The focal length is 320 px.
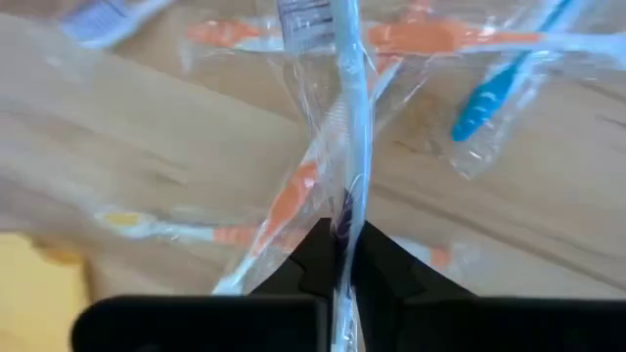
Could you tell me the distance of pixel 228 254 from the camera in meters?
0.174

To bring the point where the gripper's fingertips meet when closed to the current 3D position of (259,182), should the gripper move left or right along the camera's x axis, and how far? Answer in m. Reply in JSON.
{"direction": "left", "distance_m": 0.037}

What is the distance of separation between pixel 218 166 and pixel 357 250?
0.310ft

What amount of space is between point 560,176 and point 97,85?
8.41 inches

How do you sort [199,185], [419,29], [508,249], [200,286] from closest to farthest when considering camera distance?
[419,29] → [508,249] → [199,185] → [200,286]

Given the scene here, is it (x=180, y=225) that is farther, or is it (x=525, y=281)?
(x=180, y=225)

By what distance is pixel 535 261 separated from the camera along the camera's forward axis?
140 mm

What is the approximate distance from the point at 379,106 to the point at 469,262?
8.5cm

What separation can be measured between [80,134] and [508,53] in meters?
0.204

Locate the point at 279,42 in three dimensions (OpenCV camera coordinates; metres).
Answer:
(-0.014, -0.056, 0.131)

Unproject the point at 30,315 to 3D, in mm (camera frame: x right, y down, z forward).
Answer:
(-201, 99, 223)

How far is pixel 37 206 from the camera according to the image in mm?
192

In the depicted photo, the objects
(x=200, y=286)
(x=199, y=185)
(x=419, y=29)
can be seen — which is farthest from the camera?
(x=200, y=286)

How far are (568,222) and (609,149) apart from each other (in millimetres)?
33

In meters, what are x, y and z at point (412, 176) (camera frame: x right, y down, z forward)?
(0.043, 0.000, 0.138)

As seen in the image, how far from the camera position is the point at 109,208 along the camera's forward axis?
18.1 cm

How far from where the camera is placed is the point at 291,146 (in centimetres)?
14.5

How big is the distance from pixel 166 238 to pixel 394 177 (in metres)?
0.131

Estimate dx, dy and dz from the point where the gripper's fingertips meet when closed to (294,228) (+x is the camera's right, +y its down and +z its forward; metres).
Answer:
(-0.020, 0.007, 0.047)

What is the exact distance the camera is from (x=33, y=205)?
193 mm

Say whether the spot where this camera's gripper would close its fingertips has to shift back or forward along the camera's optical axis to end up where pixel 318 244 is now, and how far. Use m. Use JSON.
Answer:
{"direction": "back", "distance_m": 0.028}

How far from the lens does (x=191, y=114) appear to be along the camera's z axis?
0.491 feet

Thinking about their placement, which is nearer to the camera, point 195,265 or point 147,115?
point 147,115

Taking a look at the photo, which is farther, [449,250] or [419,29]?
[449,250]

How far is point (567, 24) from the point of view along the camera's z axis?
0.354ft

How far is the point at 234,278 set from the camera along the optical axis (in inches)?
6.95

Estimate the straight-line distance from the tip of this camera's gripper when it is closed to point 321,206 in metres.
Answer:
0.043
